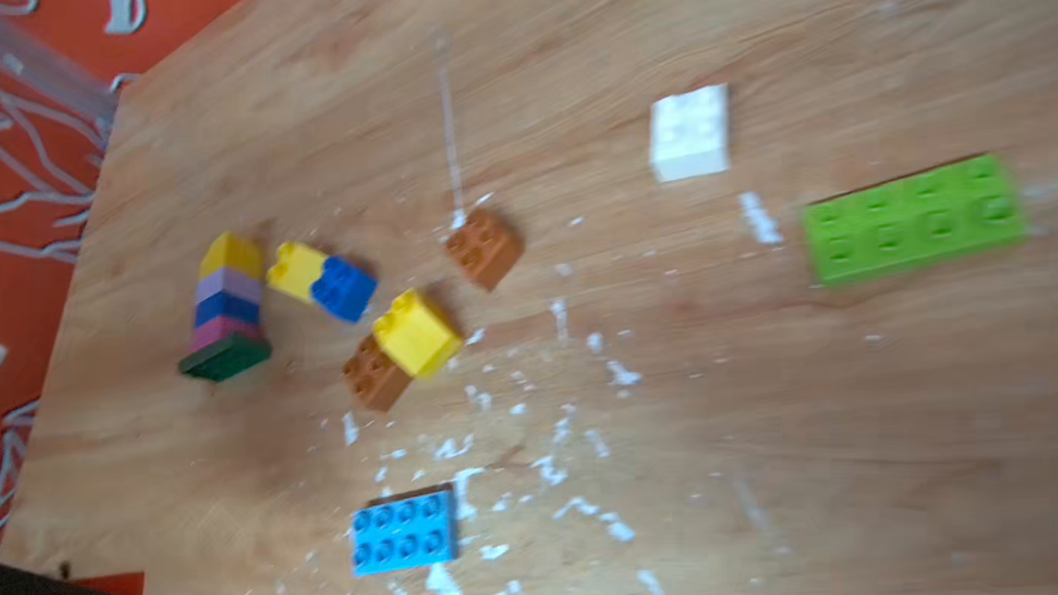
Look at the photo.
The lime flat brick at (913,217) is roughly 3.4 centimeters across.
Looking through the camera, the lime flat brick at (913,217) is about 19.3 centimeters away.
